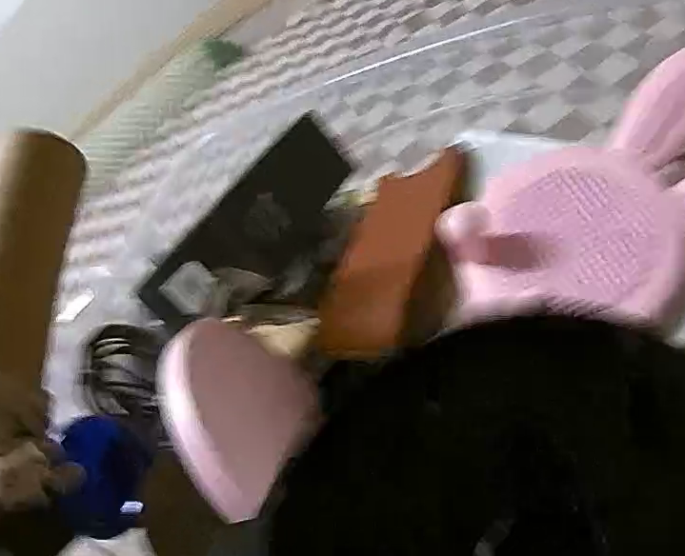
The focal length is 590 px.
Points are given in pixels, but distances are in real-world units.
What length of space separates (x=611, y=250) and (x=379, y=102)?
526mm

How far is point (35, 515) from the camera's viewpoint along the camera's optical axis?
7.00 inches

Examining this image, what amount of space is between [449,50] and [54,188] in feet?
1.780

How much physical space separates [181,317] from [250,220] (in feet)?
0.209

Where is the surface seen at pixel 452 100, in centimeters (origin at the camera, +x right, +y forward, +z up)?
(10.6, 57.9, 18.3)

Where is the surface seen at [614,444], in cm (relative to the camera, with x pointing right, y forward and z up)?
(4.5, 9.0, -2.9)

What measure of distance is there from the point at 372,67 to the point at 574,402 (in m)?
0.715

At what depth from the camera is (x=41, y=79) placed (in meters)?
1.105

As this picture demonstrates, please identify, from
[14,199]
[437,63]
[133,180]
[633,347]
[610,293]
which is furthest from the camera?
[133,180]

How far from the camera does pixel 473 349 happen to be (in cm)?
10.0

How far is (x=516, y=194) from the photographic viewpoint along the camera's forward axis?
20.7cm

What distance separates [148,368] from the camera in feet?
1.064

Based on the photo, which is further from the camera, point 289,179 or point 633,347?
point 289,179

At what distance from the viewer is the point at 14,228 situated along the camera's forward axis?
20.5 cm

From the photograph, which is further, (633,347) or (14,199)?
(14,199)

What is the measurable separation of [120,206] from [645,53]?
2.881 ft

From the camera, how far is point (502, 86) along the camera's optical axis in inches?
21.54

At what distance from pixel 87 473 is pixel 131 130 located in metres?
0.996

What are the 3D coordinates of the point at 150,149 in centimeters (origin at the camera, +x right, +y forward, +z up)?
(-38.9, 110.0, 24.7)

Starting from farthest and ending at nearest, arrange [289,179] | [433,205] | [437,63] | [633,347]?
[437,63], [289,179], [433,205], [633,347]

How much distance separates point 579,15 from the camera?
21.61 inches

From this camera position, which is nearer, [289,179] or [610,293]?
[610,293]

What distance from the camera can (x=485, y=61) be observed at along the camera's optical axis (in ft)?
1.949
